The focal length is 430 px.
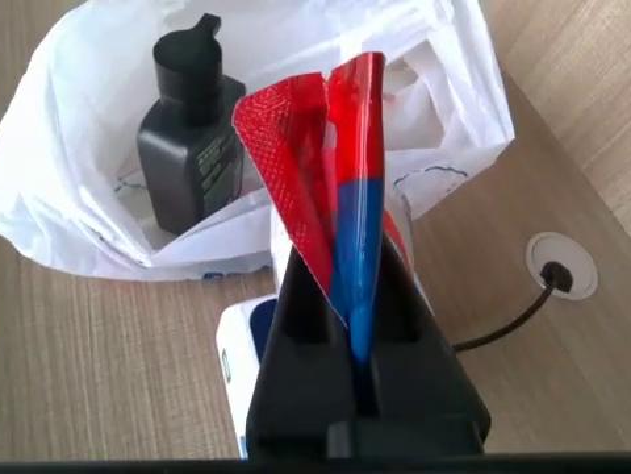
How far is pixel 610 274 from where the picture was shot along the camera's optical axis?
0.351 meters

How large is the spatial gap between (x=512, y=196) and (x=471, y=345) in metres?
0.150

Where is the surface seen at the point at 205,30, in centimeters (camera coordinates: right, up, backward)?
(-5.5, 10.2, -20.9)

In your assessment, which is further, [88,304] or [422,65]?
[422,65]

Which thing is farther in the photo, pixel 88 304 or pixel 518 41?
pixel 518 41

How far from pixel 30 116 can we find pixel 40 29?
21.4cm

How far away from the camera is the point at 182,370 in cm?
24.9

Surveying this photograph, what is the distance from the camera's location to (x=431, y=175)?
0.270 meters

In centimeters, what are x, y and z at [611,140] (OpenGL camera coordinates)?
(24.6, 8.1, -36.4)

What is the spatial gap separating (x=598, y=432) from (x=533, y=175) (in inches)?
8.38

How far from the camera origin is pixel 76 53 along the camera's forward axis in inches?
9.61

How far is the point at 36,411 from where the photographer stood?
0.730ft

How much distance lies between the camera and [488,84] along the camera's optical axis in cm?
27.8

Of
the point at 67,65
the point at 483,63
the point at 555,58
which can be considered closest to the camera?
the point at 67,65

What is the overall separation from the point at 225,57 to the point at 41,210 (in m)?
0.191

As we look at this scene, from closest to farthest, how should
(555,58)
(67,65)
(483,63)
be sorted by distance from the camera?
(67,65) → (483,63) → (555,58)

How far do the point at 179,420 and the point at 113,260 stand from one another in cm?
9.8

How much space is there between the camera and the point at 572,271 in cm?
34.6

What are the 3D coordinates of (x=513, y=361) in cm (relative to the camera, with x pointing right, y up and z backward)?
(13.5, -8.5, -29.8)

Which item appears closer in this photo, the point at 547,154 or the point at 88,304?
the point at 88,304

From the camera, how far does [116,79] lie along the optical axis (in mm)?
280

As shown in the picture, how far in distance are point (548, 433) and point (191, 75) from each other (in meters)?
0.300

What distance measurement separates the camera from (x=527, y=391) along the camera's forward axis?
0.290m
